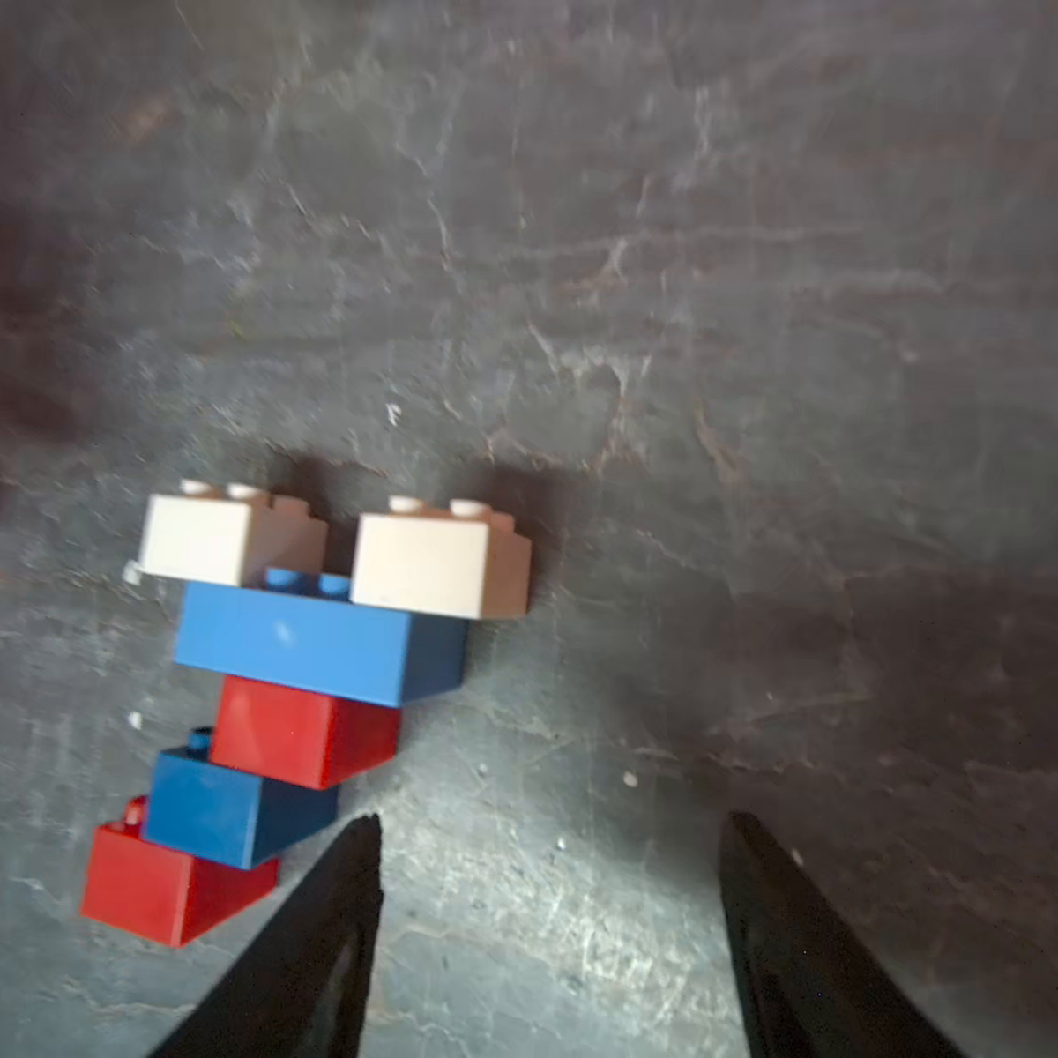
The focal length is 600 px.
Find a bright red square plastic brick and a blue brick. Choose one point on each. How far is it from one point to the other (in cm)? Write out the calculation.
Bright red square plastic brick: pixel (297, 736), depth ≈ 13.4 cm
Blue brick: pixel (297, 637), depth ≈ 13.8 cm
Gap across the image ≈ 2.0 cm
Depth gap = 13.8 - 13.4 = 0.4 cm
Total distance = √(gap across the image² + depth gap²) = √(2.0² + 0.4²) = 2.0 cm
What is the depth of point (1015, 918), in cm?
11.8
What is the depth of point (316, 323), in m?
0.188
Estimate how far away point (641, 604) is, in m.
0.147
